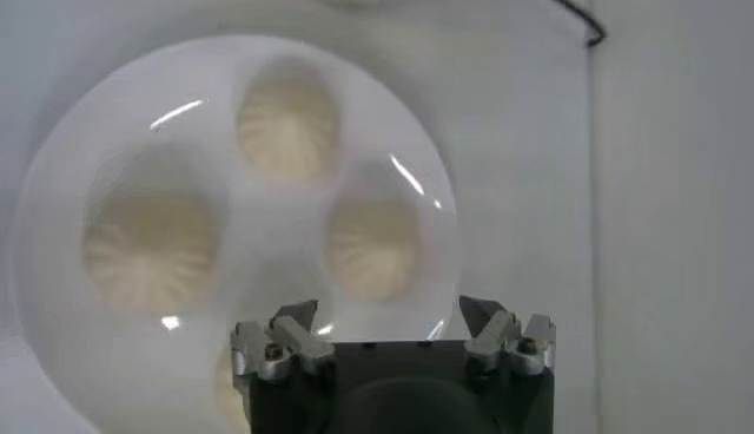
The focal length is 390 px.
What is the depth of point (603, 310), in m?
0.43
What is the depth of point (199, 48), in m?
0.28
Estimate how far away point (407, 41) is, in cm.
36.6
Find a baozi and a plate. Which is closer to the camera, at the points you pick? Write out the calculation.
Baozi: at (371, 244), depth ≈ 33.7 cm
Plate: at (70, 142), depth ≈ 24.9 cm
Depths: 24.9 < 33.7
Answer: plate
